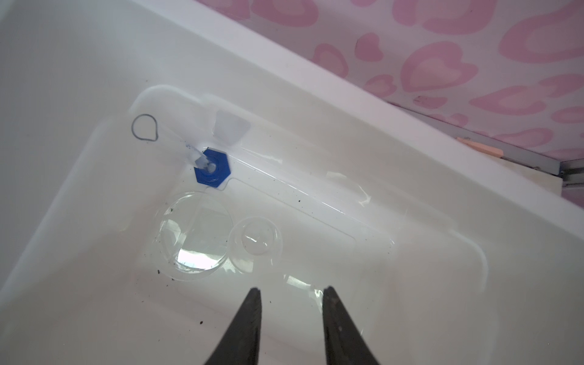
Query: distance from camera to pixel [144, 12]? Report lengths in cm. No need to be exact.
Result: 9cm
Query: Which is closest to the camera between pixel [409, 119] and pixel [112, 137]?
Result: pixel [409, 119]
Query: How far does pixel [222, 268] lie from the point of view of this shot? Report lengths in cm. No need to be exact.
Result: 24cm
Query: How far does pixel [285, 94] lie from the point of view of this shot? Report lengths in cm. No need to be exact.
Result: 10cm
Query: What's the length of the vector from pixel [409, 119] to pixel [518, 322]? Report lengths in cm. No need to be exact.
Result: 15cm
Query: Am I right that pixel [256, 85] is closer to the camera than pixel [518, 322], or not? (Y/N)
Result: Y
